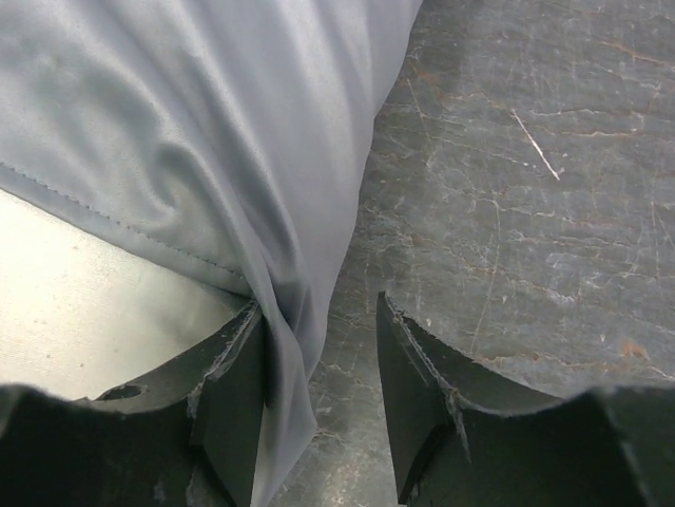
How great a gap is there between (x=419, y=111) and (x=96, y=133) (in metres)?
0.287

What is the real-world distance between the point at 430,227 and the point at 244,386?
260 millimetres

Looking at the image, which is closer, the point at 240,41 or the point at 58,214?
the point at 58,214

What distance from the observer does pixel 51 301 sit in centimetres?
12.0

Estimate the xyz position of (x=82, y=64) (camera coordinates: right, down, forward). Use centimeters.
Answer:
(-7.1, -5.3, 12.5)

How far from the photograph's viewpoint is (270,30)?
0.508 ft

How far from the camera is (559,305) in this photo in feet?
1.067

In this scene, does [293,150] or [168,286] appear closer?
[168,286]

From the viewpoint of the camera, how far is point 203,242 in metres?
0.131

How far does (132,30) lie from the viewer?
0.133 meters

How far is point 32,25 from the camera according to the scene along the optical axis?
124 mm

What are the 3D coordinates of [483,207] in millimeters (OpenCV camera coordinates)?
(110, -34, 345)

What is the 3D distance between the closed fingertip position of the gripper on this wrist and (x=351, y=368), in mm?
161

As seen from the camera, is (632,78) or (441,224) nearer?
(441,224)

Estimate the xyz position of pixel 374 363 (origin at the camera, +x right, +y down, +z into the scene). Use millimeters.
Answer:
(25, 73, 301)

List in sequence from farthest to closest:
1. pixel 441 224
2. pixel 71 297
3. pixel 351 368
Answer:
1. pixel 441 224
2. pixel 351 368
3. pixel 71 297

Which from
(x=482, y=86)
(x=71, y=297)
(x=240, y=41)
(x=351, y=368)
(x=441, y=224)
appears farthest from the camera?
(x=482, y=86)

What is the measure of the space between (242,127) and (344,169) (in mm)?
49

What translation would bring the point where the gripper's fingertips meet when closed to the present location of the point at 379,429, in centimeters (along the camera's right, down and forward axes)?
(3.1, 9.4, 13.9)

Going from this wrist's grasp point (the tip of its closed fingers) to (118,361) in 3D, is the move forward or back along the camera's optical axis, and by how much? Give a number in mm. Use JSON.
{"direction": "back", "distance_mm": 27}

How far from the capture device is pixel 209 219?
5.15 inches

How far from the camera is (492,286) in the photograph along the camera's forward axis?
0.325m

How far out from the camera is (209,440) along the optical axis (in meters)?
0.068

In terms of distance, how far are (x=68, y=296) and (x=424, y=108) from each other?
12.35 inches

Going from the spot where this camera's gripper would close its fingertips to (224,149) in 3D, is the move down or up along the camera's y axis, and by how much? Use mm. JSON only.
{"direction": "up", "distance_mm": 49}

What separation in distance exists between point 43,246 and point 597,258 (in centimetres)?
34.9

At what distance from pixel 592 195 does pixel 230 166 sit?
0.316 metres
